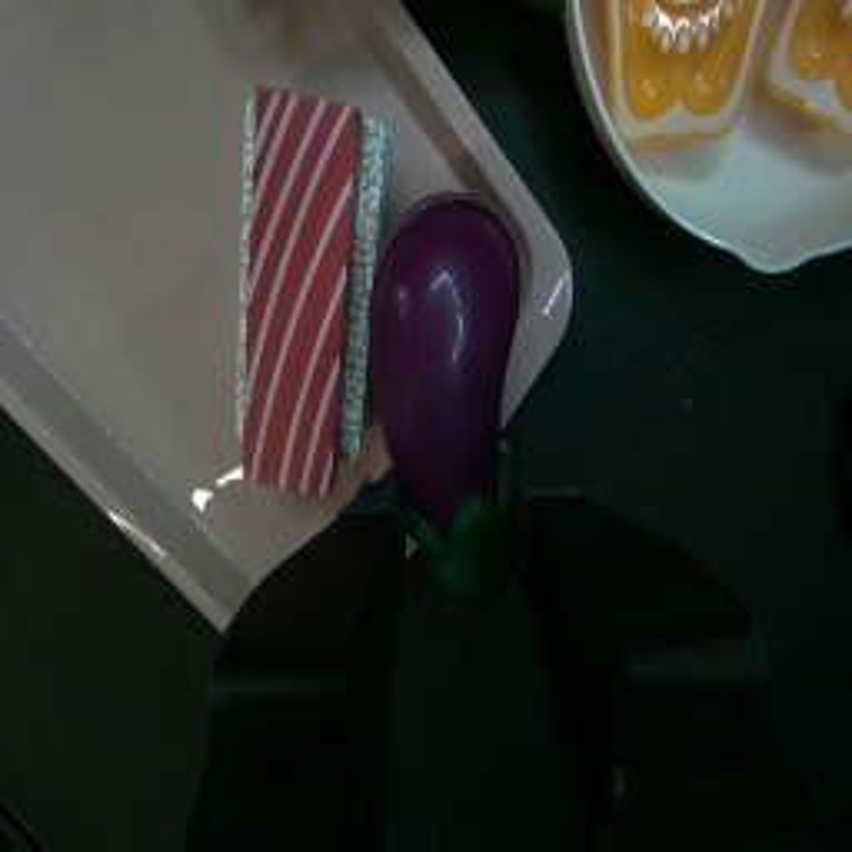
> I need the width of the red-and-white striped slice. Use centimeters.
Roughly 2.4 cm
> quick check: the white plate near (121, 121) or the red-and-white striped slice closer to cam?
The red-and-white striped slice
